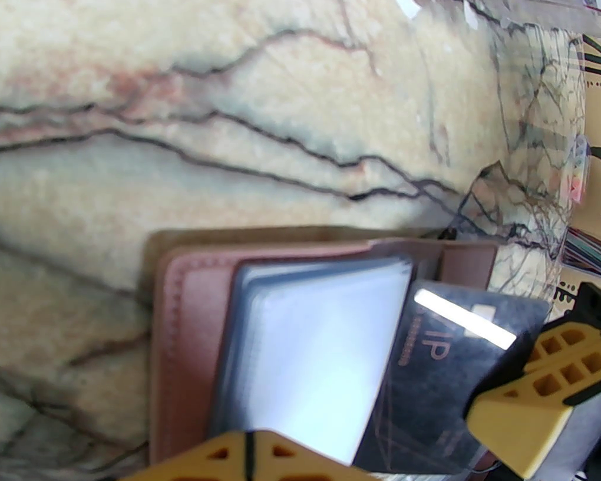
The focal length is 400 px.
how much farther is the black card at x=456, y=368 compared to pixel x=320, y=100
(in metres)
0.030 m.
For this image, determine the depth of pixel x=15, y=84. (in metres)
0.045 m.
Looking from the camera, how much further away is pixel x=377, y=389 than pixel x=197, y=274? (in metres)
0.051 m.
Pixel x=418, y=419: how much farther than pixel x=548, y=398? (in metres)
0.024 m.
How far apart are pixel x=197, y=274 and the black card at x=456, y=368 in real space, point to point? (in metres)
0.093 m.
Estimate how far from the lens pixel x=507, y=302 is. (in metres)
0.111 m.
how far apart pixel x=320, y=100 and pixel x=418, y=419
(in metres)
0.111 m.
